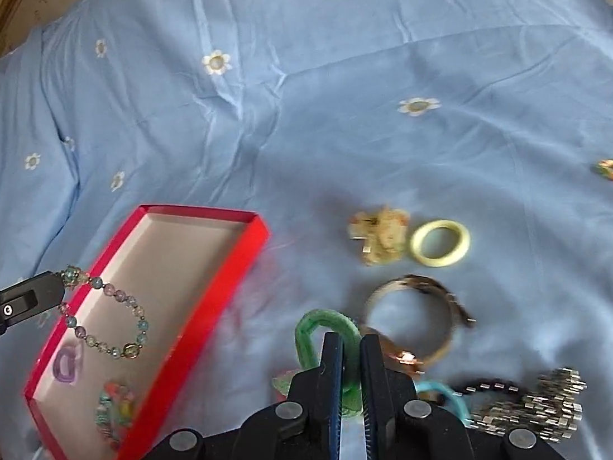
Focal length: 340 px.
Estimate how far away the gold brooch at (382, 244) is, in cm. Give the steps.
True size ~ 3.8 cm
Endpoints: (376, 210), (386, 264)
Size in pixels = sqrt((386 - 376)**2 + (264 - 210)**2) = 55 px
Depth = focal length * true size / size in pixels = 340 * 3.8 / 55 = 23.5 cm
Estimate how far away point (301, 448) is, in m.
0.071
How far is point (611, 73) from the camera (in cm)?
26.4
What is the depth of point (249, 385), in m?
0.207
